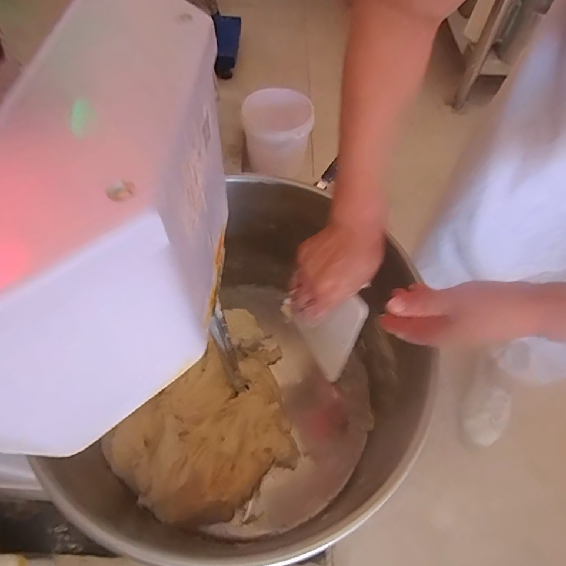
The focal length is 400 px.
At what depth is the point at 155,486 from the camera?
46.3cm

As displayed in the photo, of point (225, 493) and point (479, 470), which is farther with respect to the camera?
point (479, 470)

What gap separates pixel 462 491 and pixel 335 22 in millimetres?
1549

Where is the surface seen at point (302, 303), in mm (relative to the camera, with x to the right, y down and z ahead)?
(21, 22, 424)

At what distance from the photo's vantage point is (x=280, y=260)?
26.88 inches

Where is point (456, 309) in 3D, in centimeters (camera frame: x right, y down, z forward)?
(13.8, 2.1, 31.8)

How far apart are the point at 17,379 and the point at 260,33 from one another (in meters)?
1.561

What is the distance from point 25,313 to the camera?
213 millimetres

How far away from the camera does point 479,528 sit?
2.585 ft

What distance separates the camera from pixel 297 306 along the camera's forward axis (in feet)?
1.412

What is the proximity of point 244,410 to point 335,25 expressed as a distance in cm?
149.6

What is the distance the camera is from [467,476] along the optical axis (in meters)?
0.838

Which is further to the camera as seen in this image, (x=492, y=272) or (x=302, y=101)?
(x=302, y=101)

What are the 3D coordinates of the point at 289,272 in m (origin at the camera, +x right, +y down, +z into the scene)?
(0.012, -0.018, 0.696)

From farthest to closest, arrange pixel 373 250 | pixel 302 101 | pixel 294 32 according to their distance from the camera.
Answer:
pixel 294 32 > pixel 302 101 > pixel 373 250

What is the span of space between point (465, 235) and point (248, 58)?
3.970ft

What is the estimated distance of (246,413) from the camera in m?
0.540

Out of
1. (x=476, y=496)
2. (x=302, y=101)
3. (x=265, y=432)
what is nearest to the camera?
(x=265, y=432)

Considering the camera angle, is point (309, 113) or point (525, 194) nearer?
point (525, 194)

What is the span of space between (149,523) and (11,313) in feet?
1.210

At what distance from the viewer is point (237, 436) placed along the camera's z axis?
1.685 feet

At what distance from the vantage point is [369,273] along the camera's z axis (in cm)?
39.8
